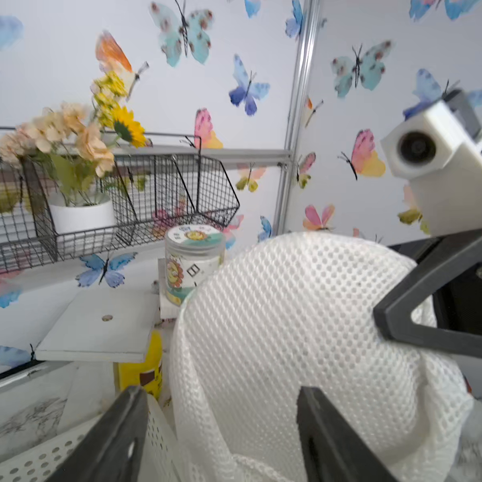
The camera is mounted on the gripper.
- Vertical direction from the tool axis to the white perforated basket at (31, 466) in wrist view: down
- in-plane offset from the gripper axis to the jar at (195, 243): 33 mm to the left; 66 mm down
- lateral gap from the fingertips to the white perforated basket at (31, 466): 241 mm to the left
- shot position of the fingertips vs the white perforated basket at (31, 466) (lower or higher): higher
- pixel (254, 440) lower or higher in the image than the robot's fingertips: lower
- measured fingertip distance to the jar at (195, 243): 259 mm
